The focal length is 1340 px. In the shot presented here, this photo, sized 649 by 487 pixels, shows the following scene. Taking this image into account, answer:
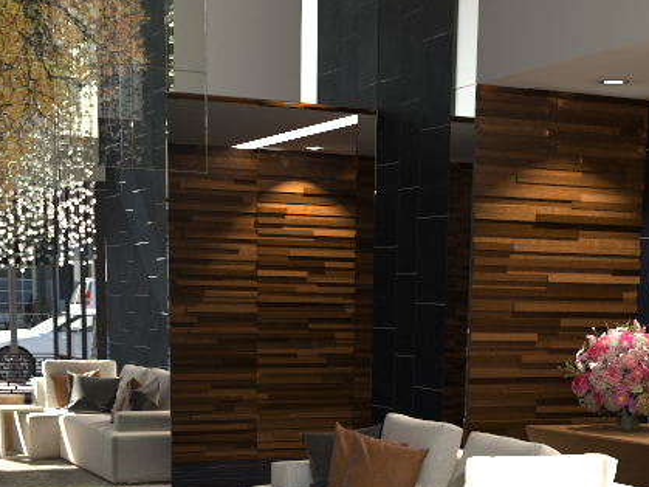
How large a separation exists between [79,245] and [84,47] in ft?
4.64

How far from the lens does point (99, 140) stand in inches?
319

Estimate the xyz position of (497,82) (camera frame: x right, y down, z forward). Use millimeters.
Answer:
(1056, -933, 8573)

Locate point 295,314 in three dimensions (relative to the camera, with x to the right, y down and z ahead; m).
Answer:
(-0.28, 0.66, 12.71)

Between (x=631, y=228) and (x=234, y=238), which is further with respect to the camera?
(x=234, y=238)

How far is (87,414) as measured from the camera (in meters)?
8.93

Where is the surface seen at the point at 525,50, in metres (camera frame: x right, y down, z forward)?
(1.16, -1.06, 8.13)

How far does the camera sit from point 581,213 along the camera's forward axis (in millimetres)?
8922

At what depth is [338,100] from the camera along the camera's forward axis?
32.0ft

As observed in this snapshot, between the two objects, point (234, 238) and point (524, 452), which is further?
point (234, 238)

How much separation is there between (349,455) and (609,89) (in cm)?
298

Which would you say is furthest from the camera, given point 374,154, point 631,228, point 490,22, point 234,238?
point 234,238

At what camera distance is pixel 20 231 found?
311 inches

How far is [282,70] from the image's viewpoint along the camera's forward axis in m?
9.59

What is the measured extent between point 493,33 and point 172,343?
4.93 metres

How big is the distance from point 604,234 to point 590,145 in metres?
0.57

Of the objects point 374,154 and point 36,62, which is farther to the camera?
point 374,154

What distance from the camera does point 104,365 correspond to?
8.99m

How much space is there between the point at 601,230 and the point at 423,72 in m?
1.56

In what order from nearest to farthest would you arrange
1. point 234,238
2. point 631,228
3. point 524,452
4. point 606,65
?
point 524,452 < point 606,65 < point 631,228 < point 234,238

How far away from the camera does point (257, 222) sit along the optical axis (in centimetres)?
1261

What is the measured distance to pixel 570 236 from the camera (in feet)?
29.1

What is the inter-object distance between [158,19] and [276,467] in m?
2.66
